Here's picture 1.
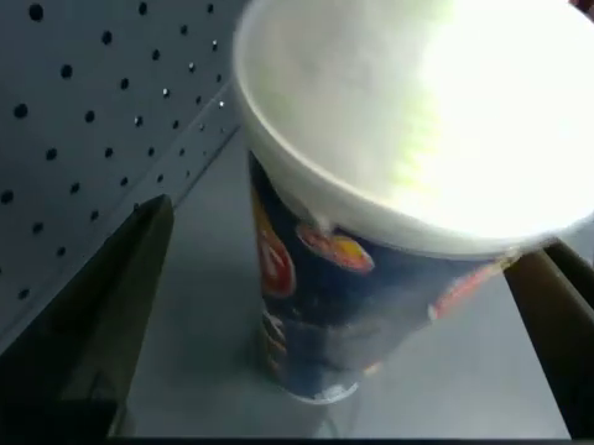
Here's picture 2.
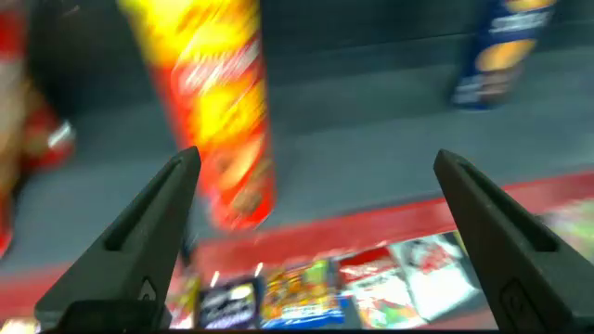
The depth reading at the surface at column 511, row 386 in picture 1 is 24.1 cm.
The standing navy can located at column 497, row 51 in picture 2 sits 38.5 cm from the camera.
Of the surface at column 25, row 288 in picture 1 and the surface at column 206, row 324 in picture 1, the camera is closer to the surface at column 25, row 288 in picture 1.
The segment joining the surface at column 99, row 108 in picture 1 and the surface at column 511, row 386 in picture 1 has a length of 27.9 cm.
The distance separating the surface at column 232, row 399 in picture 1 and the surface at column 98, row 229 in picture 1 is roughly 12.5 cm.
